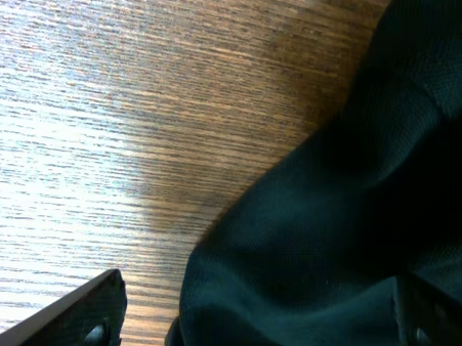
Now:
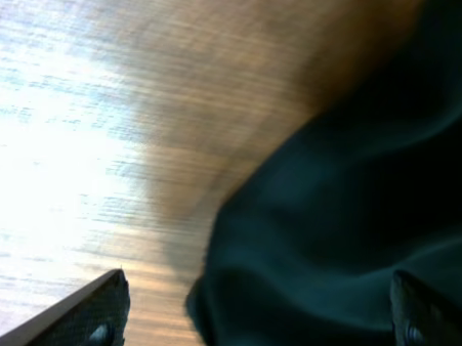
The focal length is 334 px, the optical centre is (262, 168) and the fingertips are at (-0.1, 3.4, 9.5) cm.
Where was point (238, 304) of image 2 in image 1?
[216, 340]
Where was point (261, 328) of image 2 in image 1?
out of view
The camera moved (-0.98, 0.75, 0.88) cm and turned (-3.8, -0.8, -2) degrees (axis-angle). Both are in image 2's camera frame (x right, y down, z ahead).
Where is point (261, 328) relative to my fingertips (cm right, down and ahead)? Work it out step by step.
Match in image 1: out of view, so can't triangulate
Depth by eye ≈ 12.8 cm
Right of the camera = (x - centre x) * depth / focal length = (261 - 262) * 12.8 / 334 = 0.0 cm
Down from the camera = (y - centre y) * depth / focal length = (328 - 168) * 12.8 / 334 = 6.1 cm
Offset = (right, down, depth) - fingertips = (0.0, 6.1, 12.8) - (-0.1, 3.4, 9.5) = (0.1, 2.7, 3.3) cm
Would closing now pinch that exact spot? no
